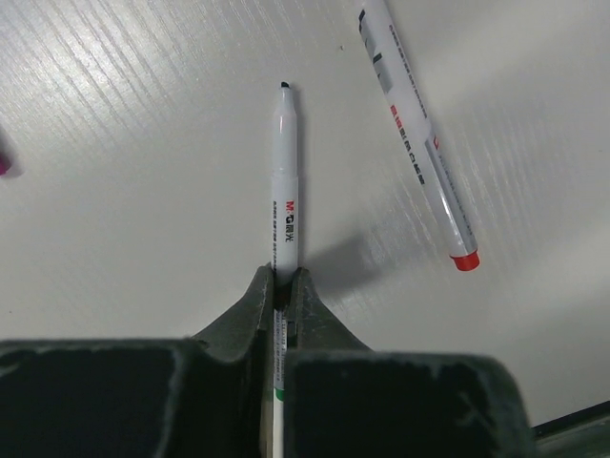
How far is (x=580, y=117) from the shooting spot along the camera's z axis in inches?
4.99

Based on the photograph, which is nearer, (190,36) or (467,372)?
(467,372)

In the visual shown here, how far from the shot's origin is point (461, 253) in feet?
0.450

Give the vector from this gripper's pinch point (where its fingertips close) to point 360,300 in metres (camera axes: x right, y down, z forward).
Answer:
(0.022, 0.009, 0.004)

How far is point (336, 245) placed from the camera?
145 mm

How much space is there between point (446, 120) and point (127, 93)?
0.109 metres

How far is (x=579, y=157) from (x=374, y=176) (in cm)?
7.4

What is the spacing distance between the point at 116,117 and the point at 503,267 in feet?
0.510

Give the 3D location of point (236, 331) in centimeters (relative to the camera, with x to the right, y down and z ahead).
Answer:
(-1.5, 2.2, 8.4)

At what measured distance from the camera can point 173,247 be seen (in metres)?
0.146

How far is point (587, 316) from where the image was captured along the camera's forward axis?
15.6 cm

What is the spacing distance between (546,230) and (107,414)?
15.7 centimetres

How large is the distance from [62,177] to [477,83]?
0.151 m

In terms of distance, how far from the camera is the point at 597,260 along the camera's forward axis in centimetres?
14.6

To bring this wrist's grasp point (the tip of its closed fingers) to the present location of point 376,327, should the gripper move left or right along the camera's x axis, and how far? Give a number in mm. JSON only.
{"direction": "right", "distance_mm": 30}

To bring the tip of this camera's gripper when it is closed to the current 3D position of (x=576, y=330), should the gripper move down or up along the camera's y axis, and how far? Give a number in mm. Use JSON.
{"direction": "down", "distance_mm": 24}

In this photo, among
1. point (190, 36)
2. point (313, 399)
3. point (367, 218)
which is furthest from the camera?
point (367, 218)

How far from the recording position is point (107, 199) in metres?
0.139

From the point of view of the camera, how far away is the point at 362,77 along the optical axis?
0.123 metres

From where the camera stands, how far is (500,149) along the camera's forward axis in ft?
0.430

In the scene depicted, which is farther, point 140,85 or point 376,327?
point 376,327

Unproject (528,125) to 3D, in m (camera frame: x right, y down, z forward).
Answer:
(0.078, -0.037, 0.128)

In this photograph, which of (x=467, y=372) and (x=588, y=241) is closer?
(x=467, y=372)

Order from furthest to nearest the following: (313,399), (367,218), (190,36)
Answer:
1. (367,218)
2. (190,36)
3. (313,399)

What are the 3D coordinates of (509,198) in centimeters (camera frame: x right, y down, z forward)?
(7.6, -1.2, 13.8)

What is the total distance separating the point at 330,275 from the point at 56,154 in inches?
4.36

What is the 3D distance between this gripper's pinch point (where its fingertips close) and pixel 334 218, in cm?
2.7
